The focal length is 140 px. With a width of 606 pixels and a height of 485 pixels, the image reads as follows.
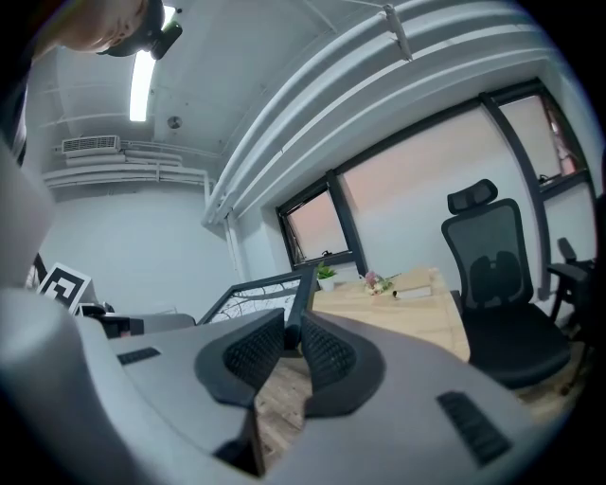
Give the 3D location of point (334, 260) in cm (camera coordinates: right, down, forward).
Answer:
(40.7, 20.4, 150.4)

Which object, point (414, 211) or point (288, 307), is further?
point (414, 211)

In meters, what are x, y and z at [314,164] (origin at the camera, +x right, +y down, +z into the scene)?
(0.162, -0.704, 1.193)

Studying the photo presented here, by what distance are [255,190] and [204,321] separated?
1.810 m

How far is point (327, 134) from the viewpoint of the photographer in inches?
41.75

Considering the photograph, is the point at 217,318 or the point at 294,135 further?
the point at 294,135

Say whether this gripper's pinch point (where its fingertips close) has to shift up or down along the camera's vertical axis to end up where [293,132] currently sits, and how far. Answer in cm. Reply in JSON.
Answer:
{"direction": "up", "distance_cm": 93.2}

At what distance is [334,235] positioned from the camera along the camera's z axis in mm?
1586

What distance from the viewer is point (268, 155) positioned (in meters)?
1.174

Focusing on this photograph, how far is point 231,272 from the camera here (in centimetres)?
227.0

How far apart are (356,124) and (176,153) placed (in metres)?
2.664

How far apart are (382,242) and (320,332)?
1340mm

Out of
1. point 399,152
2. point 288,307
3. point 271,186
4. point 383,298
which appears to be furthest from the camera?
point 271,186

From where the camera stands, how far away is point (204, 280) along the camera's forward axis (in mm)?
1950

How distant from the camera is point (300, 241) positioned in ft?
6.436

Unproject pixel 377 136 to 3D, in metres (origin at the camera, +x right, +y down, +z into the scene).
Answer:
(0.671, -0.880, 0.942)

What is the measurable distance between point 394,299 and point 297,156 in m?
1.404

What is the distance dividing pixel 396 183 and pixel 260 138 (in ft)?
4.009

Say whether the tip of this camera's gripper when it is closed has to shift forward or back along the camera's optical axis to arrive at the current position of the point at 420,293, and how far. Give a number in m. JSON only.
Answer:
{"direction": "forward", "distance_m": 0.330}

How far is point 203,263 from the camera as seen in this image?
2010 mm

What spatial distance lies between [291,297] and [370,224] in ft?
4.330

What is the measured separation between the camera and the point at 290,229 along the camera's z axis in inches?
77.86

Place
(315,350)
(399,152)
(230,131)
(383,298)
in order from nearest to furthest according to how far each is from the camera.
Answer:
(315,350) → (383,298) → (399,152) → (230,131)

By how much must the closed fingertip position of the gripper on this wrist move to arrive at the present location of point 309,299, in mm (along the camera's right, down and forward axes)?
(18, 1, 22)

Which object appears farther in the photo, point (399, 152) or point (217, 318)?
point (399, 152)

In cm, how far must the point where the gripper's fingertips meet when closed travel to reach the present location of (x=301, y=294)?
3.1

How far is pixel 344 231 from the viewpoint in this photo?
4.409ft
